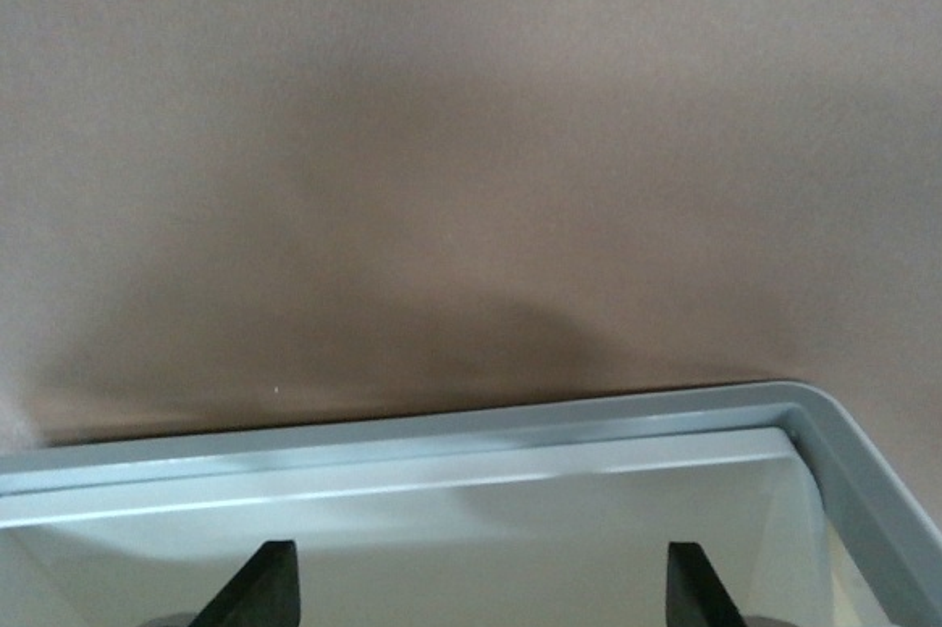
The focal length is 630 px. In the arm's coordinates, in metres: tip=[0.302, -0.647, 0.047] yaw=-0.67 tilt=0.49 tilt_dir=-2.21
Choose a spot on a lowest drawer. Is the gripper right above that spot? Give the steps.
Lowest drawer: at (483, 571)
Spot straight below the gripper: (485, 492)
Error right in the picture ≈ -0.003 m
Error up in the picture ≈ -0.044 m
Picture right, in the arm's axes = (cos(yaw), sin(yaw)) = (cos(-0.67), sin(-0.67)) = (0.784, -0.621)
Picture up, in the arm's axes = (-sin(yaw), cos(yaw)) = (0.621, 0.784)
Move = error right · picture right + error up · picture up = -0.003 · (0.784, -0.621) + (-0.044) · (0.621, 0.784) = (-0.030, -0.033) m
Goal = tip + move = (0.302, -0.647) + (-0.030, -0.033) = (0.272, -0.680) m
Length of the move = √((-0.030)² + (-0.033)²) = 0.045 m
Lined up (within 0.02 m)? 0.045 ≥ 0.02, so no
